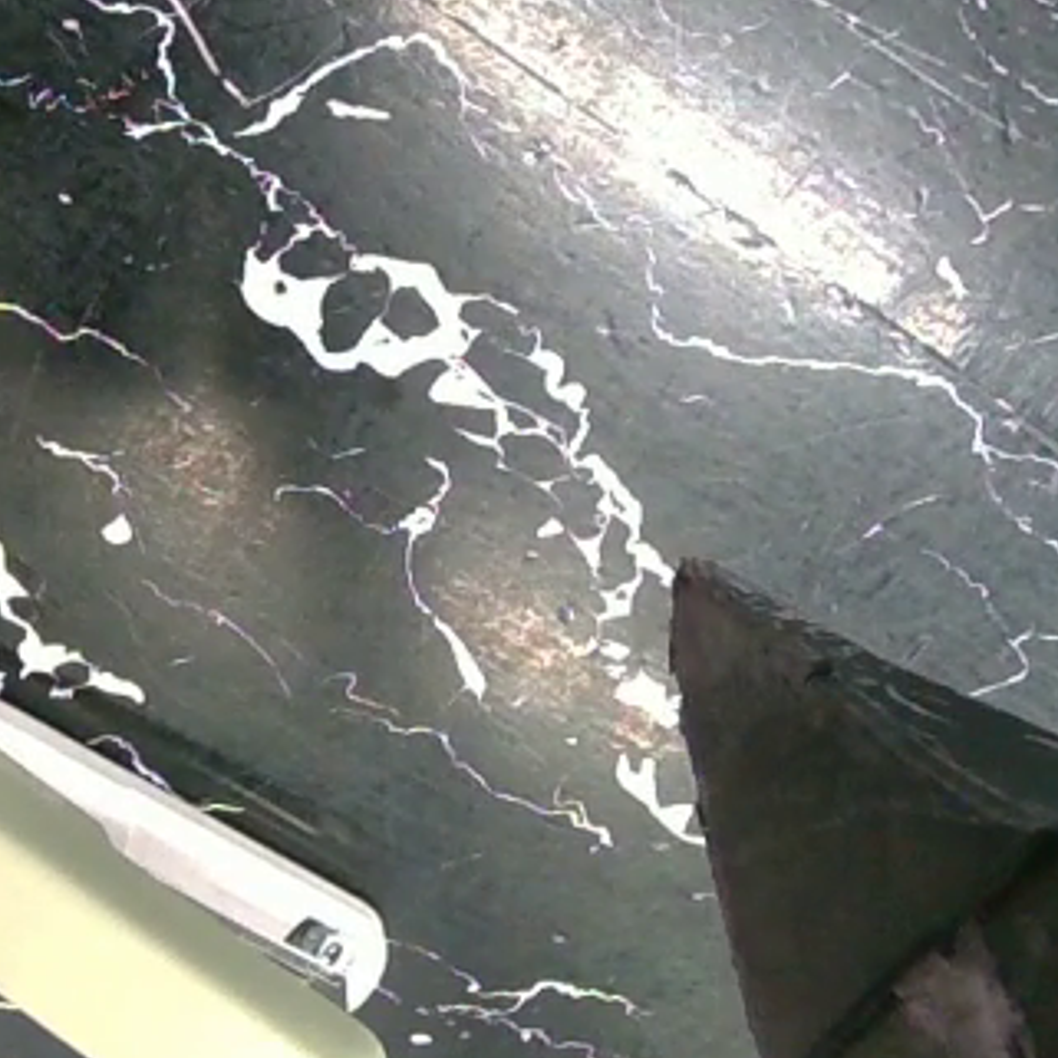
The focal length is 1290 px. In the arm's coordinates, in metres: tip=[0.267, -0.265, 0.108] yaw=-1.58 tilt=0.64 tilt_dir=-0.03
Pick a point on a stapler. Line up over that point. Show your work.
Stapler: pixel (156, 954)
Where the gripper would land: (321, 410)
Offset right in the image ≈ -0.027 m
Offset up in the image ≈ -0.085 m
Image right, in the arm's axes = (cos(yaw), sin(yaw)) = (cos(-1.58), sin(-1.58)) = (-0.009, -1.000)
Image up, in the arm's axes = (-sin(yaw), cos(yaw)) = (1.000, -0.009)
Move = offset right × image right + offset up × image up = -0.027 × (-0.009, -1.000) + (-0.085) × (1.000, -0.009) = (-0.085, 0.028) m
New position = tip + move = (0.267, -0.265) + (-0.085, 0.028) = (0.182, -0.237) m
Length of the move = √((-0.085)² + 0.028²) = 0.089 m
Lined up before the move (within 0.02 m)? 0.089 ≥ 0.02, so no
